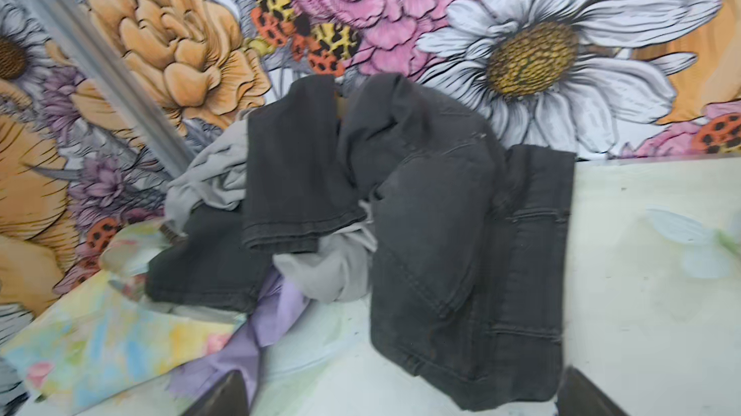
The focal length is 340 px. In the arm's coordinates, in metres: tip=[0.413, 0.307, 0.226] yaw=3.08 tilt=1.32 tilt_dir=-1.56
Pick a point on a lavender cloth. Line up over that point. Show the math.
Lavender cloth: pixel (281, 305)
Where the gripper would land: below the picture
Error right in the picture ≈ -0.175 m
Error up in the picture ≈ 0.153 m
Picture right, in the arm's axes = (cos(yaw), sin(yaw)) = (cos(3.08), sin(3.08)) = (-0.998, 0.062)
Picture up, in the arm's axes = (-sin(yaw), cos(yaw)) = (-0.062, -0.998)
Move = error right · picture right + error up · picture up = -0.175 · (-0.998, 0.062) + 0.153 · (-0.062, -0.998) = (0.165, -0.164) m
Goal = tip + move = (0.413, 0.307) + (0.165, -0.164) = (0.578, 0.143) m
Distance to move = √(0.165² + (-0.164)²) = 0.233 m
Already lined up (within 0.02 m)? 0.233 ≥ 0.02, so no
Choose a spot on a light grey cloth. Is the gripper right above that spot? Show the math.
Light grey cloth: pixel (211, 183)
Where the gripper would land: below the picture
Error right in the picture ≈ -0.251 m
Error up in the picture ≈ 0.264 m
Picture right, in the arm's axes = (cos(yaw), sin(yaw)) = (cos(3.08), sin(3.08)) = (-0.998, 0.062)
Picture up, in the arm's axes = (-sin(yaw), cos(yaw)) = (-0.062, -0.998)
Move = error right · picture right + error up · picture up = -0.251 · (-0.998, 0.062) + 0.264 · (-0.062, -0.998) = (0.234, -0.279) m
Goal = tip + move = (0.413, 0.307) + (0.234, -0.279) = (0.647, 0.028) m
Distance to move = √(0.234² + (-0.279)²) = 0.364 m
Lined up (within 0.02 m)? 0.364 ≥ 0.02, so no
